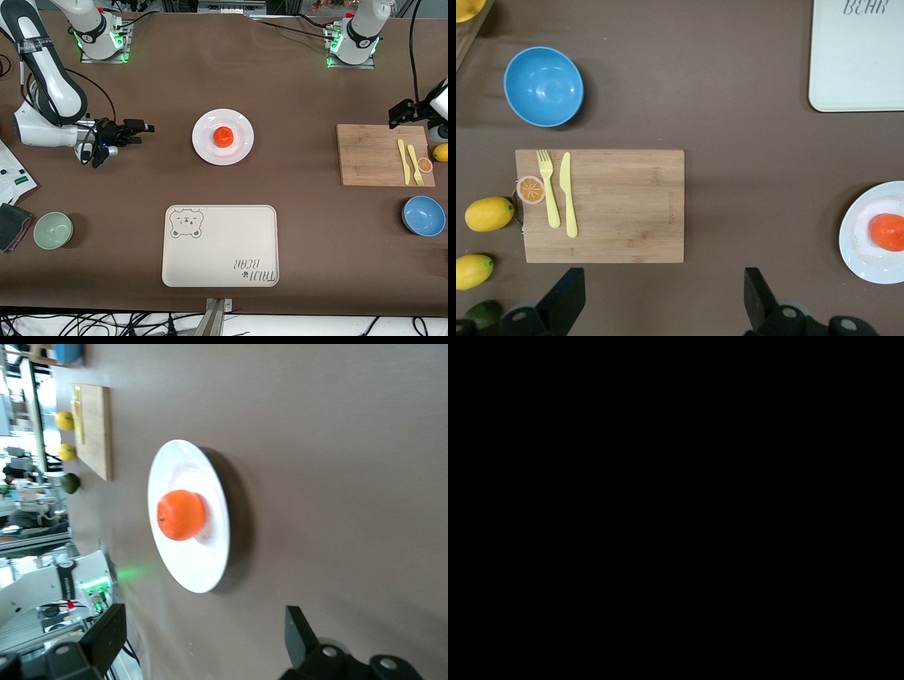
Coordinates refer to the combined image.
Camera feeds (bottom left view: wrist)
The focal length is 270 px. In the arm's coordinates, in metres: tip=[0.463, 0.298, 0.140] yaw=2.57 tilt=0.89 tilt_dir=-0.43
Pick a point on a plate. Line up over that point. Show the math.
Plate: at (189, 554)
Spot straight below the gripper: (332, 553)
Gap right in the picture: about -0.238 m
Gap up in the picture: about -0.070 m
Picture right, in the arm's axes = (cos(yaw), sin(yaw)) = (cos(2.57), sin(2.57)) = (-0.841, 0.541)
Picture up, in the arm's axes = (-sin(yaw), cos(yaw)) = (-0.541, -0.841)
Move = gap right * picture right + gap up * picture up = -0.238 * (-0.841, 0.541) + (-0.070) * (-0.541, -0.841) = (0.238, -0.070) m
New position = tip + move = (0.463, 0.298) + (0.238, -0.070) = (0.701, 0.228) m
Distance to move = sqrt(0.238^2 + (-0.070)^2) = 0.248 m
Lined up to begin with (within 0.02 m)? 0.248 >= 0.02, so no
